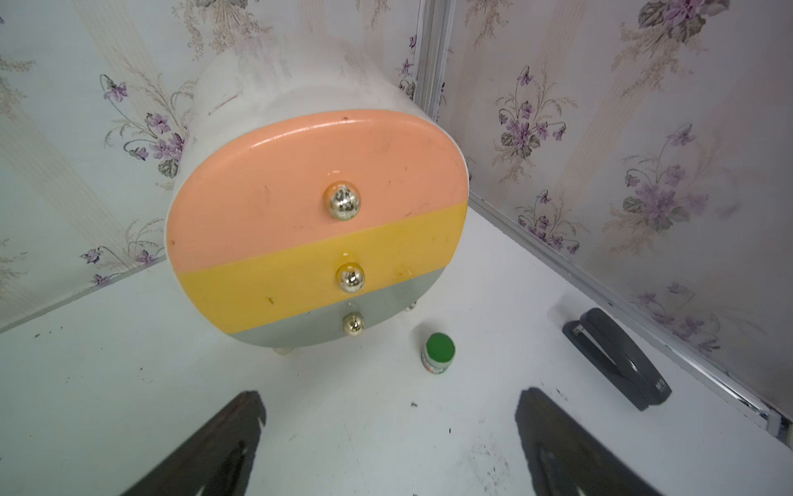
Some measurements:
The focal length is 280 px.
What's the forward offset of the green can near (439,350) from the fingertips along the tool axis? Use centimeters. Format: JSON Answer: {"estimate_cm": 15.9}
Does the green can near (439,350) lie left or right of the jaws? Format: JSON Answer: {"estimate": "right"}
